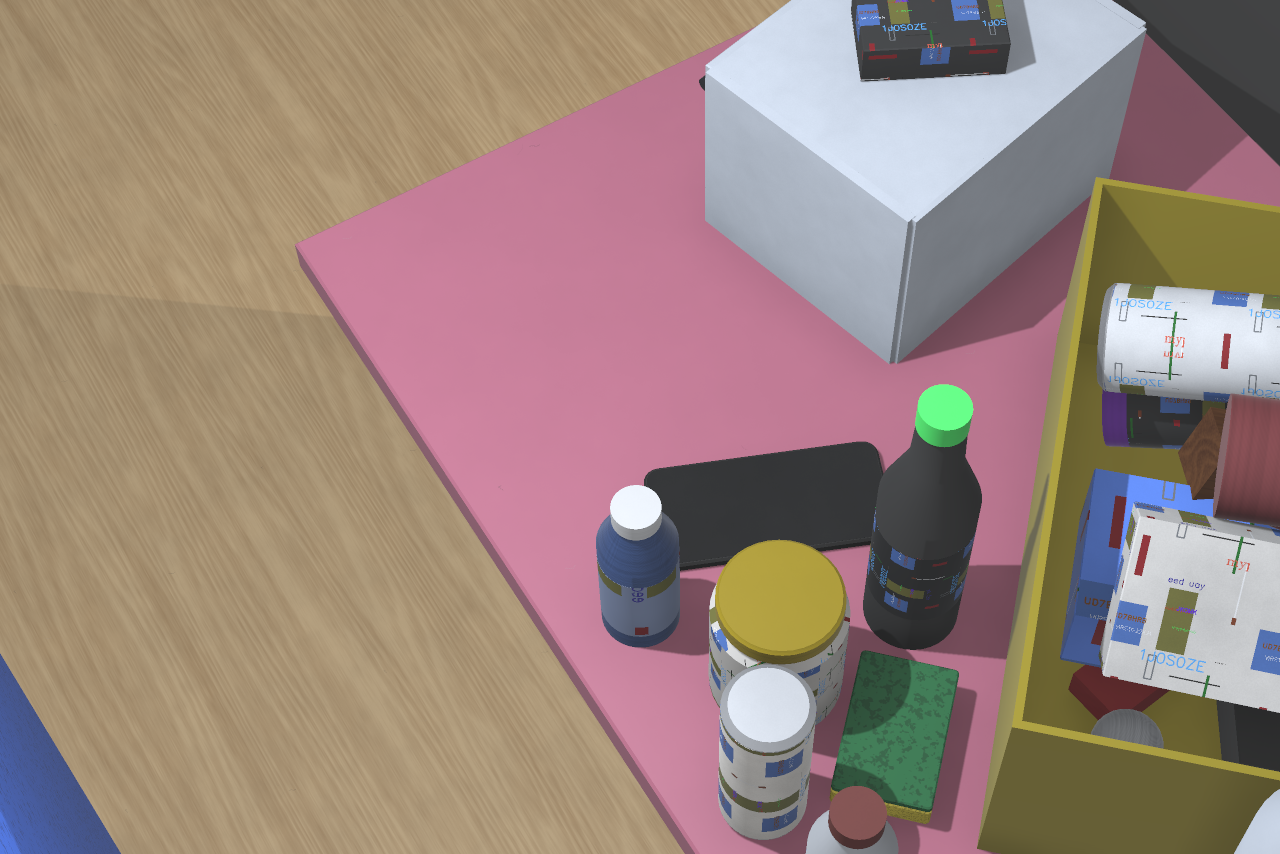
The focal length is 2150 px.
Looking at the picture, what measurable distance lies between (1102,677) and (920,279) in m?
0.28

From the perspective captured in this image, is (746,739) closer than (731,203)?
Yes

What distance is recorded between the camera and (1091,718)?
1313 mm

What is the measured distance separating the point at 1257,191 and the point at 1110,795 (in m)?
0.55

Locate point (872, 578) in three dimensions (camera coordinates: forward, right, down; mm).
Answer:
(1308, 141, 92)

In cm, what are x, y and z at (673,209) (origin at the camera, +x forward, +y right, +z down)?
(153.9, 2.4, -15.6)

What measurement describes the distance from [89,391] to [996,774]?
145.5 centimetres

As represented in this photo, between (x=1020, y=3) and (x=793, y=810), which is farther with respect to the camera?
(x=1020, y=3)

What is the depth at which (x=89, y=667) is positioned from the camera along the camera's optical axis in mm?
2202

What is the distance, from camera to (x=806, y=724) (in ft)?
3.85

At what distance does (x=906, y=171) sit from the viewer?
1354mm

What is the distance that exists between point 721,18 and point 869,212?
1363 millimetres

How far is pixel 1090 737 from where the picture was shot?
1.13 m

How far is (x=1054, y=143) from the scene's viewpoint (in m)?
1.42

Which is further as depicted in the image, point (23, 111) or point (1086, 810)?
point (23, 111)

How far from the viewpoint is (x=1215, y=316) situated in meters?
1.26

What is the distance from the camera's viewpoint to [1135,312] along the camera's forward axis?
50.07 inches
